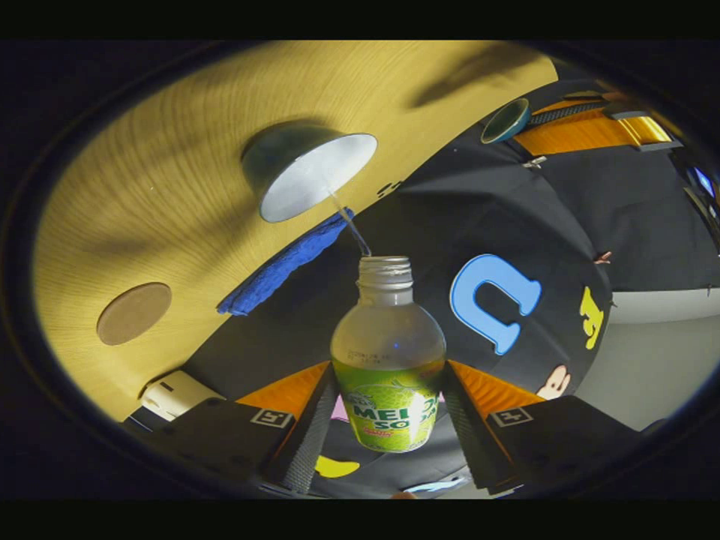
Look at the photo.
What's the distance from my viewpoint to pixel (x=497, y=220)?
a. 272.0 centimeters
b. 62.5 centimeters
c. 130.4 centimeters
b
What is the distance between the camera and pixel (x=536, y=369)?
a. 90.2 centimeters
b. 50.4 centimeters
b
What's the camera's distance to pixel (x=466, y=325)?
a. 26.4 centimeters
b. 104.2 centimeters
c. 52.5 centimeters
c
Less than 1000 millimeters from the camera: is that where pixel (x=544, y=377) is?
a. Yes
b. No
a
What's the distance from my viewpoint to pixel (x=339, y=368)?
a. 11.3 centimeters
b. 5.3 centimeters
a
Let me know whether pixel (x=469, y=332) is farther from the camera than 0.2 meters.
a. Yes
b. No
a
